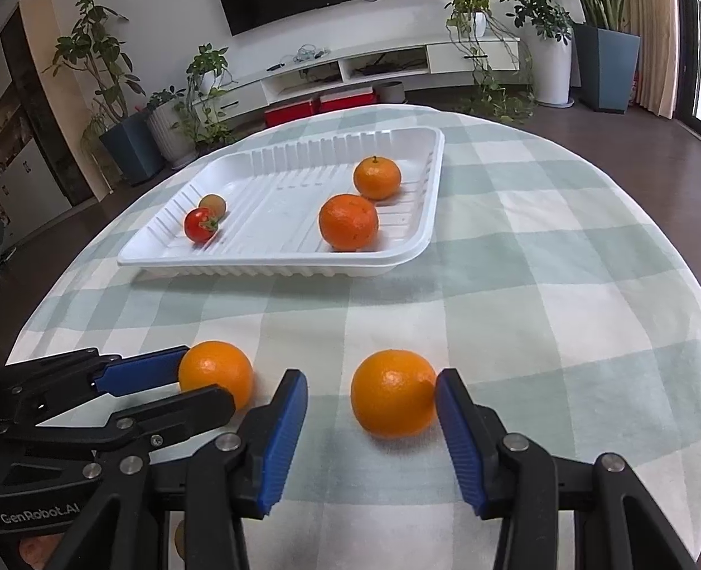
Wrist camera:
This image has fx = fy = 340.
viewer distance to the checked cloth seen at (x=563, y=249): 18.0 cm.
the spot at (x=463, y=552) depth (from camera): 9.1 cm.
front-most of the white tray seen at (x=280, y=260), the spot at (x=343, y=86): The white tray seen at (x=280, y=260).
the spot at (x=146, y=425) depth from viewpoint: 10.0 cm.
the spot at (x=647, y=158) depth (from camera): 108.3 cm.
